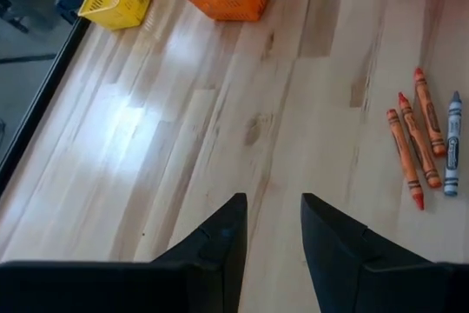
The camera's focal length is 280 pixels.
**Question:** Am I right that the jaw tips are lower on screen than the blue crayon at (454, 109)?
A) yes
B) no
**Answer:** A)

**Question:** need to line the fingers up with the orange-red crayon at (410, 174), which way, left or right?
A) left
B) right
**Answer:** B)

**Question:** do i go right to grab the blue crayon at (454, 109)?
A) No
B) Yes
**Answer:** B)

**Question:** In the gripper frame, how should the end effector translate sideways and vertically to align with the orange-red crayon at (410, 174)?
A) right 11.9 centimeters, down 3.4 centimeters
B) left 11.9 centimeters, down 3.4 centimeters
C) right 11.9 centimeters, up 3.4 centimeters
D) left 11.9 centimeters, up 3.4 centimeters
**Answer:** A)

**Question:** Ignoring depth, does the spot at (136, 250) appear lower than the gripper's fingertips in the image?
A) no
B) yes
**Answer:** B)

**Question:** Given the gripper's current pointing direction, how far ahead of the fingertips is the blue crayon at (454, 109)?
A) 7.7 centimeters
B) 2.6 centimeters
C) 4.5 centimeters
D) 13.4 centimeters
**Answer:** D)

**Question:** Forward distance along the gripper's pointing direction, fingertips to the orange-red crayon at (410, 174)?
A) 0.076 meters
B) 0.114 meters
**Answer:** B)

